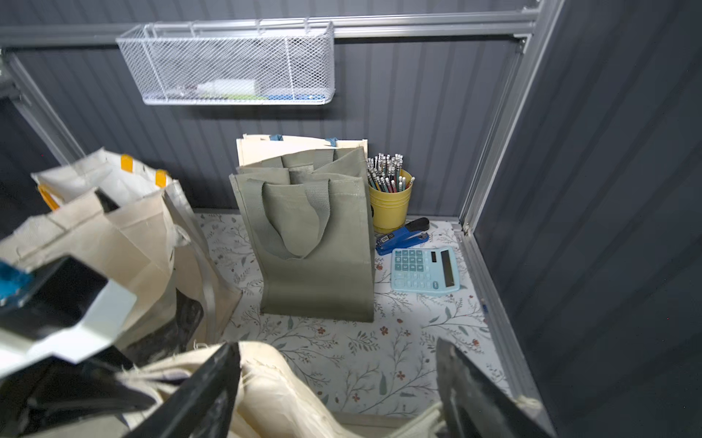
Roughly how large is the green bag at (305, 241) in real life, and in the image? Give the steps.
Real size ~ 32.4 cm
Endpoints: (295, 153), (314, 317)
Apparent size = sqrt((314 - 295)**2 + (317 - 153)**2) = 165 px
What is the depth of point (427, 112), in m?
0.57
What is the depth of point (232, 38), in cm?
44.8
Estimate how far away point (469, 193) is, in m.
0.70
